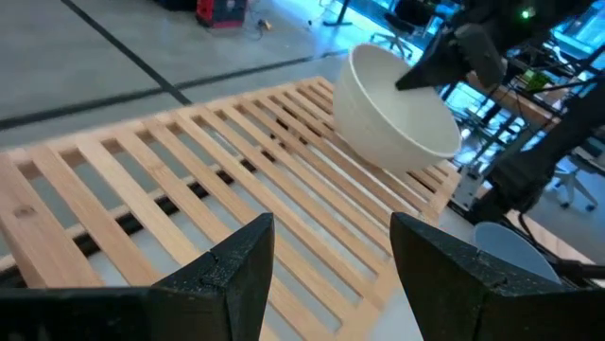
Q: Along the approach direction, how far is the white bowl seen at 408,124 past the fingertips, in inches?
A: 10.4 in
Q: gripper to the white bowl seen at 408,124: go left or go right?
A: Right
